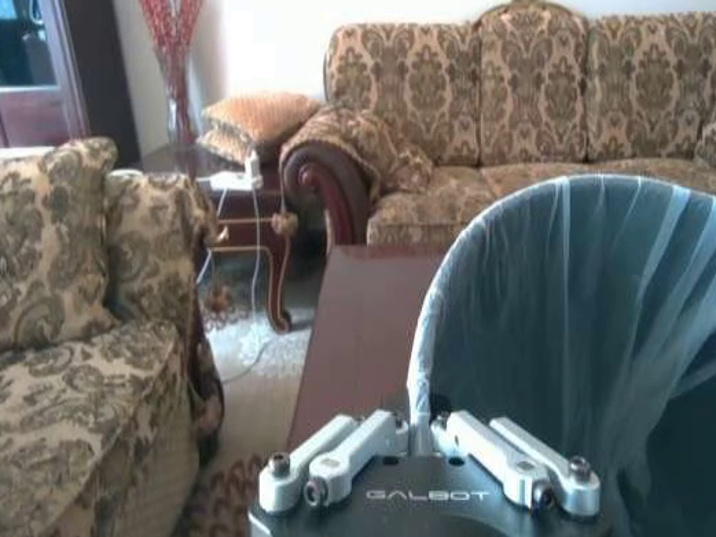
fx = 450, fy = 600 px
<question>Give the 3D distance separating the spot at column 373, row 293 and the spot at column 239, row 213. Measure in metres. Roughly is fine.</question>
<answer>approx 1.0 m</answer>
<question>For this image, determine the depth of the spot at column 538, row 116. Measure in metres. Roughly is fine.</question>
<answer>The camera is 2.2 m from the spot at column 538, row 116.</answer>
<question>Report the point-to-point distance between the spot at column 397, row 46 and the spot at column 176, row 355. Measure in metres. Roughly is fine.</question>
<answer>The distance is about 1.6 m.</answer>
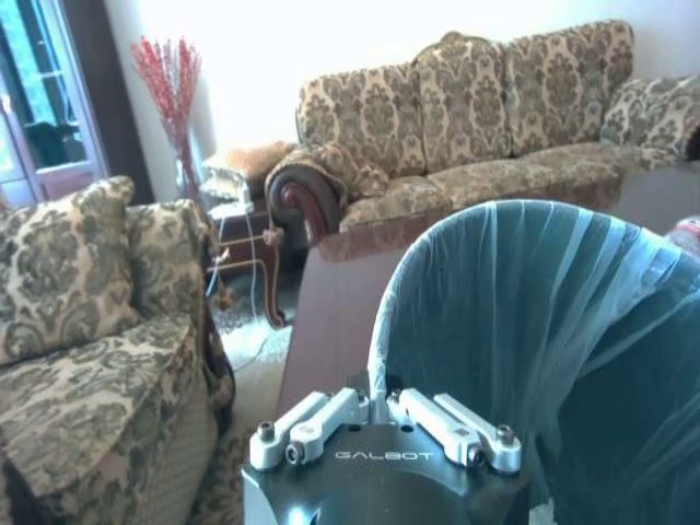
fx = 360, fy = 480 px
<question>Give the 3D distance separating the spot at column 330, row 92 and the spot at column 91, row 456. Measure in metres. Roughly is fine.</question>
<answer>approx 1.9 m</answer>
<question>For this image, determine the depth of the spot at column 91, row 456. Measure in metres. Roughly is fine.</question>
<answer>The camera is 0.7 m from the spot at column 91, row 456.</answer>
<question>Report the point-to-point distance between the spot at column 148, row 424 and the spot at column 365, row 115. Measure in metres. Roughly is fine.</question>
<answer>The distance is about 1.8 m.</answer>
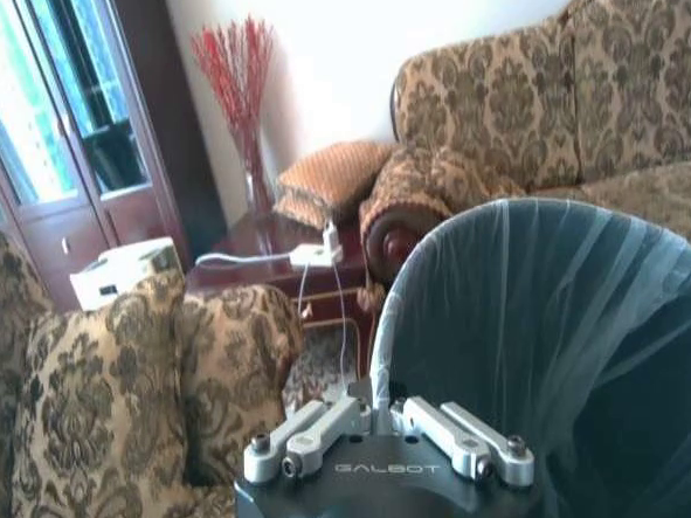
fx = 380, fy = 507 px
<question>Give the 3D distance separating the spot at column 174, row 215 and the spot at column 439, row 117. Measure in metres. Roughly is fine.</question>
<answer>approx 1.4 m</answer>
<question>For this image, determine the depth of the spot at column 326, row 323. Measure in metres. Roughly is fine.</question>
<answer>The camera is 1.5 m from the spot at column 326, row 323.</answer>
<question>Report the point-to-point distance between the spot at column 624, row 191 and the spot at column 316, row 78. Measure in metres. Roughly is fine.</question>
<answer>The distance is about 1.5 m.</answer>
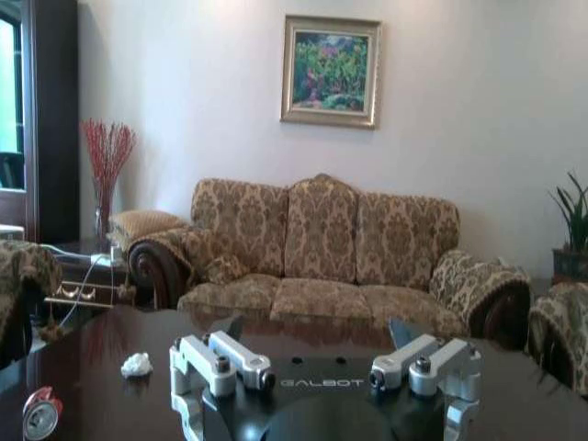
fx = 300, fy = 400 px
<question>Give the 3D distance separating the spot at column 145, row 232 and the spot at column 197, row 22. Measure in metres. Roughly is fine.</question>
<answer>approx 1.4 m</answer>
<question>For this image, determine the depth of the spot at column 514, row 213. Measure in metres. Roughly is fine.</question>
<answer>The camera is 2.5 m from the spot at column 514, row 213.</answer>
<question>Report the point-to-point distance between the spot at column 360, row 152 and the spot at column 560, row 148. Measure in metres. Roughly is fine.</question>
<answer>The distance is about 1.6 m.</answer>
